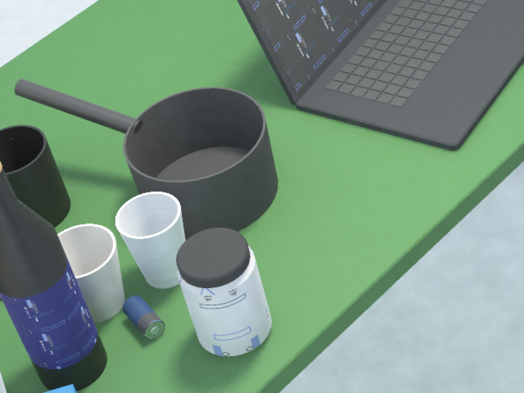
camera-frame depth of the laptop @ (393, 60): 5 feet
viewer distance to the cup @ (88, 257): 5 feet
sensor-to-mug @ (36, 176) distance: 5 feet
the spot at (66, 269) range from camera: 4 feet
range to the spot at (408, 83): 5 feet
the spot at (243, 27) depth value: 6 feet
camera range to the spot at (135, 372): 4 feet
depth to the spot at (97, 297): 5 feet
